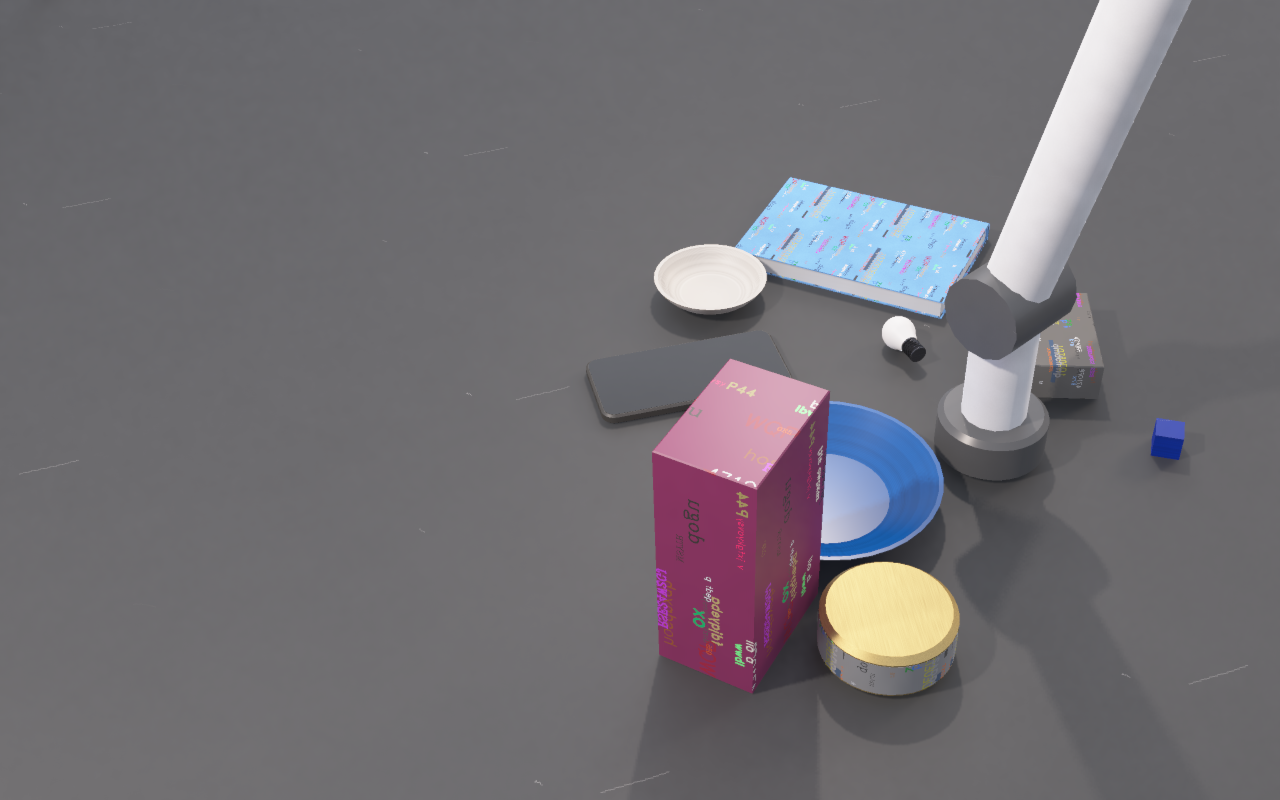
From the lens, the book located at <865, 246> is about 127.0 cm away.
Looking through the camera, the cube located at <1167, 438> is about 107.6 cm away.
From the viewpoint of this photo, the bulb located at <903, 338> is 117.0 cm away.
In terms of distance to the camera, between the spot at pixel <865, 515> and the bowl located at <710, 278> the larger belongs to the bowl located at <710, 278>.
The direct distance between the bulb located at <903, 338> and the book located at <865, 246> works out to 12.8 cm.
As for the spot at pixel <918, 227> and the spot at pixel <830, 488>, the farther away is the spot at pixel <918, 227>.
